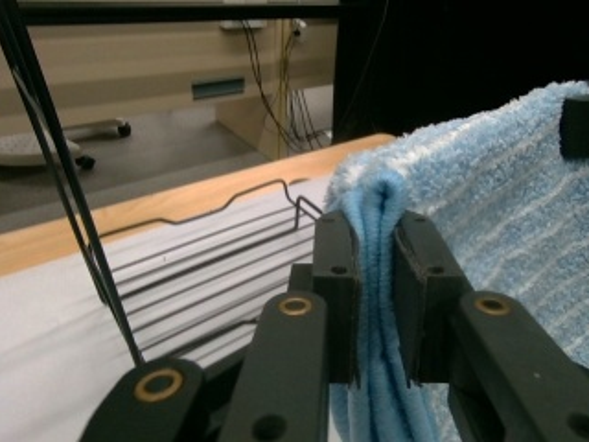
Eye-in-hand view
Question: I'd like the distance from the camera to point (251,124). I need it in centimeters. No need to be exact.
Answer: 187

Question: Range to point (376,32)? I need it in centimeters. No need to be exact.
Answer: 133

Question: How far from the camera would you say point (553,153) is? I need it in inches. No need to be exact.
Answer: 6

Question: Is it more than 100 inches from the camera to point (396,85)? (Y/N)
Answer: N

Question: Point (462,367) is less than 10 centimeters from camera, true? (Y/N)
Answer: Y

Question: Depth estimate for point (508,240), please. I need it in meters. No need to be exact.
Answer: 0.15

